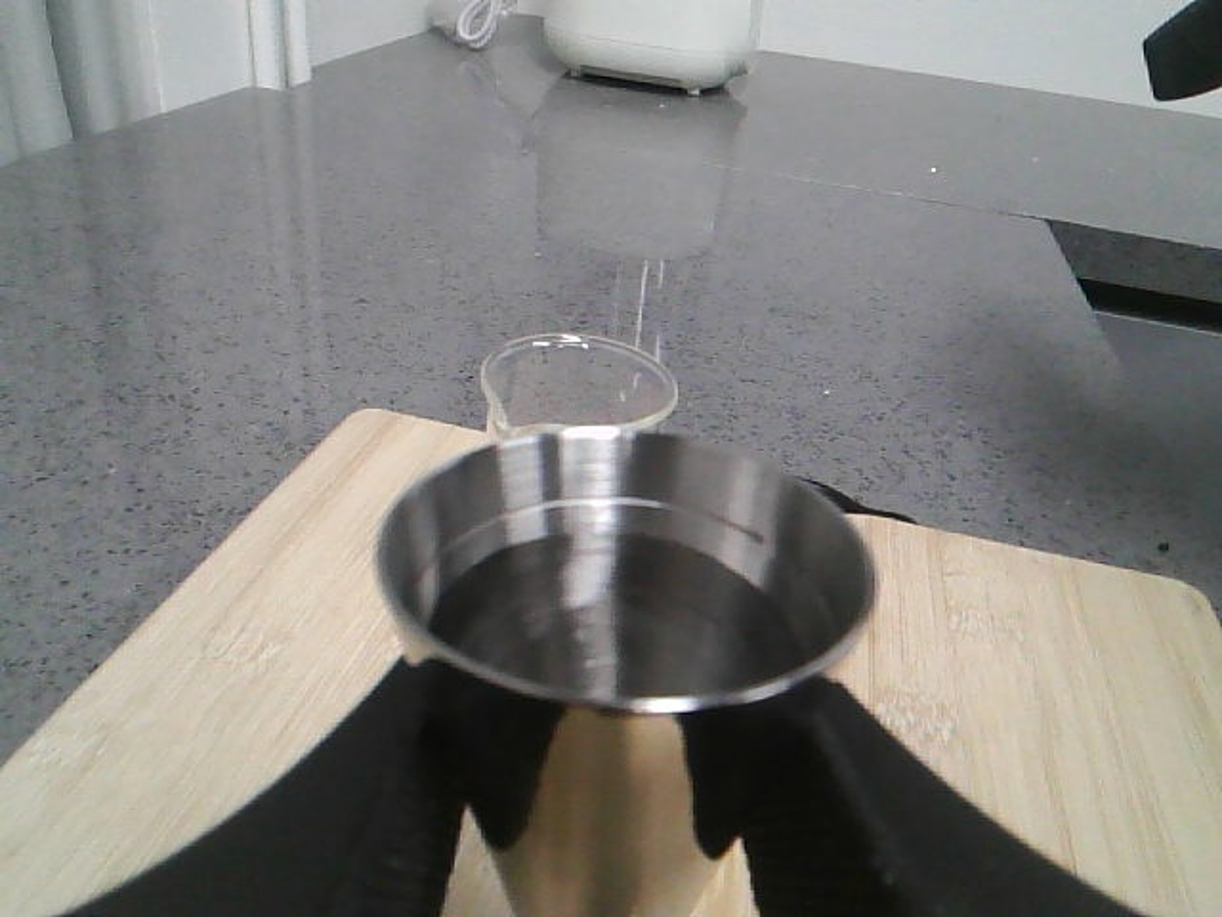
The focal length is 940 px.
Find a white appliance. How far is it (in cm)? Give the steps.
Location: (650, 37)
Opposite edges: (548, 46), (755, 46)
Apparent size = 755 - 548 = 207 px
Physical size: about 20.5 cm
Depth = focal length * physical size / apparent size = 940 * 20.5 / 207 = 93.1 cm
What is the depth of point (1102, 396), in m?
0.443
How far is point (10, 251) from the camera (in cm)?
45.2
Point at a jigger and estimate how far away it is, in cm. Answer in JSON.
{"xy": [631, 575], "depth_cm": 11.3}
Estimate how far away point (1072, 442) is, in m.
0.401
